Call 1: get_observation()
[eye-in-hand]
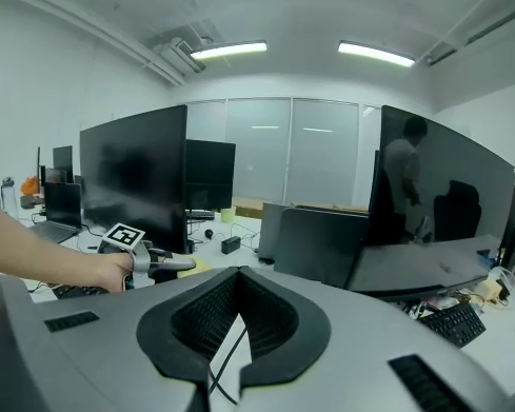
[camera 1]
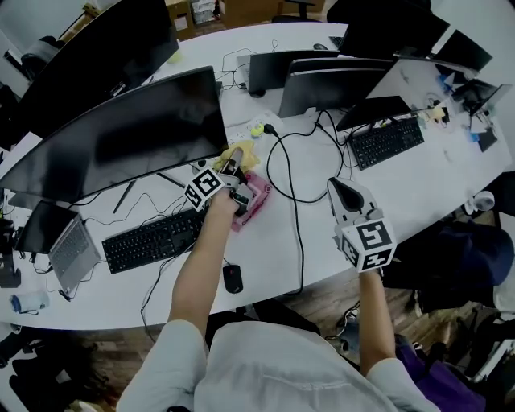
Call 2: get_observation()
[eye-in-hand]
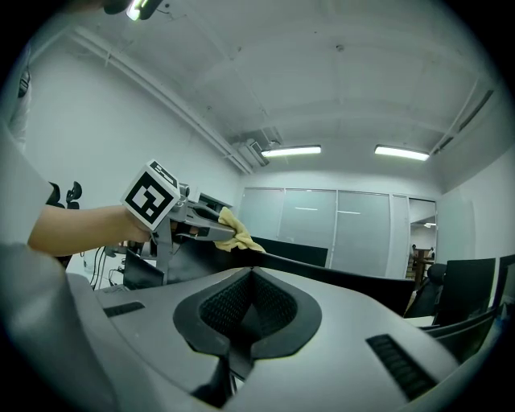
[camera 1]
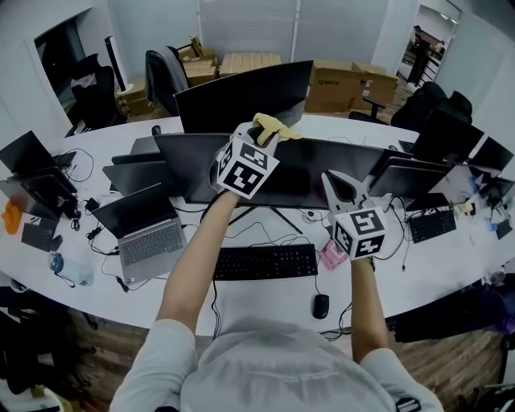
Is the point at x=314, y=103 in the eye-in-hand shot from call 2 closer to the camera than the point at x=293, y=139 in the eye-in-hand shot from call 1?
yes
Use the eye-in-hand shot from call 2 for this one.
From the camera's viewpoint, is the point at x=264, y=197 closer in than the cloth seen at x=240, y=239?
no
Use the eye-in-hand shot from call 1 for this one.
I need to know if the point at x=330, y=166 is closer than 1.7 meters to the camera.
no
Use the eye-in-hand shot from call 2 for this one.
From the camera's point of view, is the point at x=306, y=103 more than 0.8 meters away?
yes
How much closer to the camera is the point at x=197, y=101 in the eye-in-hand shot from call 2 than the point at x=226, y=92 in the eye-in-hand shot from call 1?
0.6 meters
